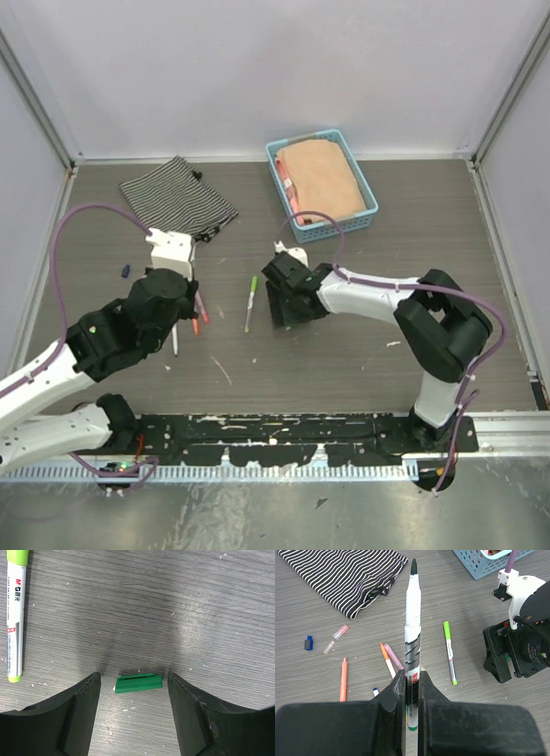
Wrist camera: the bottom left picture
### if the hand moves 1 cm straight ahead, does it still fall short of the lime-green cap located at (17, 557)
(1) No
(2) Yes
2

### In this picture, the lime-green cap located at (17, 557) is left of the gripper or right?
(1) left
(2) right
1

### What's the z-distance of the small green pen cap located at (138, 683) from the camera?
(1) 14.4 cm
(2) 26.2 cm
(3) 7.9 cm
1

